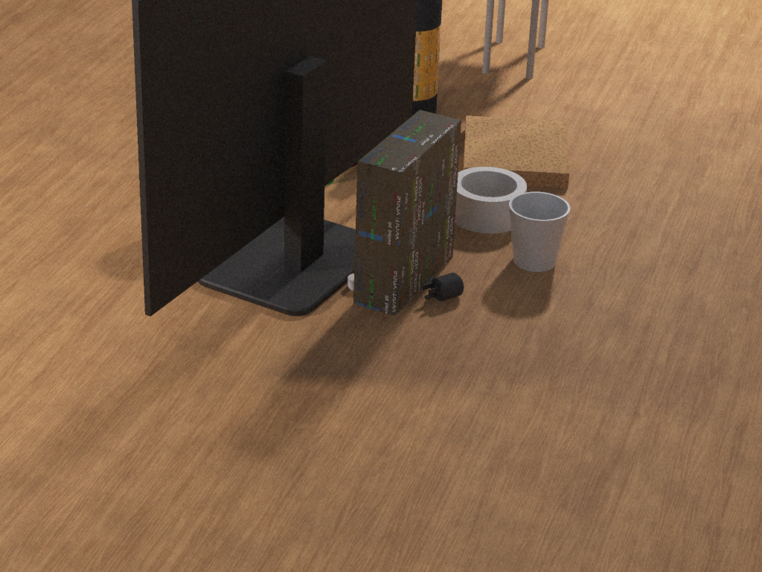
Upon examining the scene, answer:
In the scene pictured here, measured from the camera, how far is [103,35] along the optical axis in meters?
2.855

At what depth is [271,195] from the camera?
2131mm

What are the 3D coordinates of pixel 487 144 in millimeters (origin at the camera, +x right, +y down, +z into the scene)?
(152, -204, 2503)

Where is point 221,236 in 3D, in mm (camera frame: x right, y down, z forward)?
(-188, -58, 2053)

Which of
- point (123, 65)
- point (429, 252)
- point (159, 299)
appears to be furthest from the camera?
point (123, 65)

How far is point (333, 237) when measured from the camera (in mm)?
2280

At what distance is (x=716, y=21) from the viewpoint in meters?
2.995

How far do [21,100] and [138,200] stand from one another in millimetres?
372

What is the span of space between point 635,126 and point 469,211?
17.02 inches

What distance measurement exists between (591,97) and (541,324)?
2.235ft

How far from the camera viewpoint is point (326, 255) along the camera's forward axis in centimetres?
224.1

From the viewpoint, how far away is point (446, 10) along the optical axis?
3000mm

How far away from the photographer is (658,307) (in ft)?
7.138

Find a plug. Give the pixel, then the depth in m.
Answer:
(445, 287), 2.155 m

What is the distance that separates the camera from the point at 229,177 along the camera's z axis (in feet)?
6.664

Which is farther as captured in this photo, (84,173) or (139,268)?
(84,173)

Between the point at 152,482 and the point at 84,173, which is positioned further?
the point at 84,173

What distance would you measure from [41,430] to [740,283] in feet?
2.983
